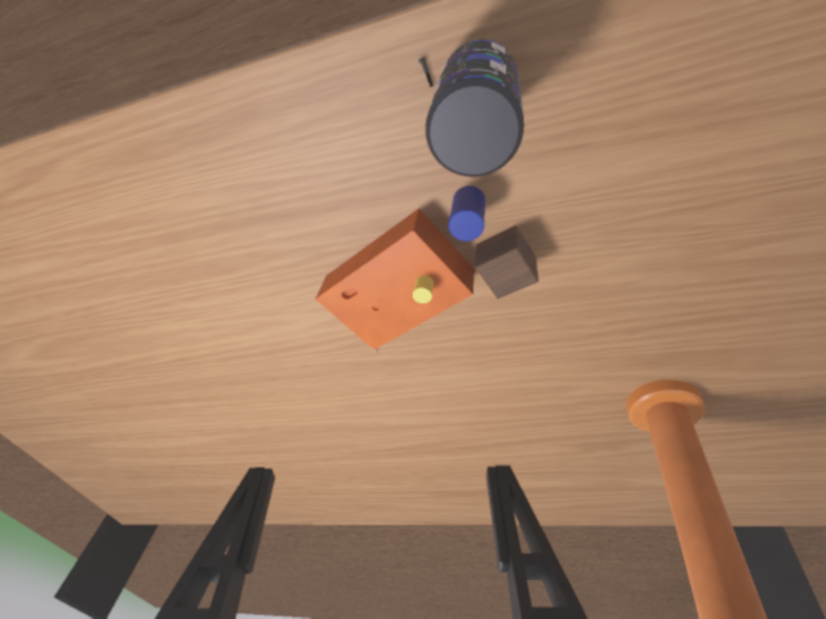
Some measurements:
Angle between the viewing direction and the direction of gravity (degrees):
41
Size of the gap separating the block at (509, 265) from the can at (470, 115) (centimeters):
11.1
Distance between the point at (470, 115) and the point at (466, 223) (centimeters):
13.9
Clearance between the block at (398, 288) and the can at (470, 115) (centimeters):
10.1
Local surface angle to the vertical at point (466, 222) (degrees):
90
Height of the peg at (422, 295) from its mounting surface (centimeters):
2.2
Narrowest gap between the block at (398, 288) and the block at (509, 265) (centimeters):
1.9
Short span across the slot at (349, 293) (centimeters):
1.1
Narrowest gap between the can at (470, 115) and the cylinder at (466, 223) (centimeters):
6.2
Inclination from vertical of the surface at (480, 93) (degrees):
88
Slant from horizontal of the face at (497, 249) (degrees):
89
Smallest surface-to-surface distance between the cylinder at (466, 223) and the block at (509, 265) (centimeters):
3.1
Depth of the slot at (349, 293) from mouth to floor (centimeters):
0.7
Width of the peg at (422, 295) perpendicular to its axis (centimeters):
1.9
